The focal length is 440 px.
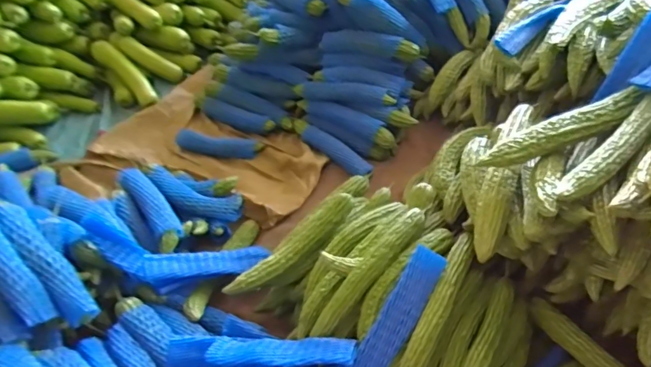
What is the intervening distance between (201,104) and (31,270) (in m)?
0.725

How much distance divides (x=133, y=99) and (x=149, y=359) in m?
0.887

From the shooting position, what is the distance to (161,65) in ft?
4.748

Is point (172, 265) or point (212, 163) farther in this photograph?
point (212, 163)

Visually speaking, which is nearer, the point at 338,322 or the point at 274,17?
the point at 338,322

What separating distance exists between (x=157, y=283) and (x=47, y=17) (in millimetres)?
1008

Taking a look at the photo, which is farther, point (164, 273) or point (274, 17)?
point (274, 17)

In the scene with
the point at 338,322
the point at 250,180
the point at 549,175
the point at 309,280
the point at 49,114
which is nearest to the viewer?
the point at 549,175

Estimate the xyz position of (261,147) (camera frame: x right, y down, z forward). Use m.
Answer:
(-0.168, -0.094, 1.260)

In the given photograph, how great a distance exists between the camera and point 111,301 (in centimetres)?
85.9

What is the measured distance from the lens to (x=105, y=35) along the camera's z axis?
1559 mm

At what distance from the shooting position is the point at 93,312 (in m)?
0.747

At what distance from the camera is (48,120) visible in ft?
4.551

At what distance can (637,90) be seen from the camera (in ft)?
2.136

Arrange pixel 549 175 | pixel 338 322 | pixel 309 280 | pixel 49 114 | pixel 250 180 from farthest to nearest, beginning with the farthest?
pixel 49 114
pixel 250 180
pixel 309 280
pixel 338 322
pixel 549 175

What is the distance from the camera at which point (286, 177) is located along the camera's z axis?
1.157 m

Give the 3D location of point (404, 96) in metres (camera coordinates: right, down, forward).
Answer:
(0.216, -0.229, 1.186)

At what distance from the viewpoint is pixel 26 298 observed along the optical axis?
715mm

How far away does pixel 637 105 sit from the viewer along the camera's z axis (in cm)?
63.1

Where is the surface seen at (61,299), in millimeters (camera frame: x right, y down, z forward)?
(-407, 184, 738)

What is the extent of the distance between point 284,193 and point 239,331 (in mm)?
429

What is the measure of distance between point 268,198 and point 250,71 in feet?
1.275

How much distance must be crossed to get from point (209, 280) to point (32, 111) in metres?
0.811
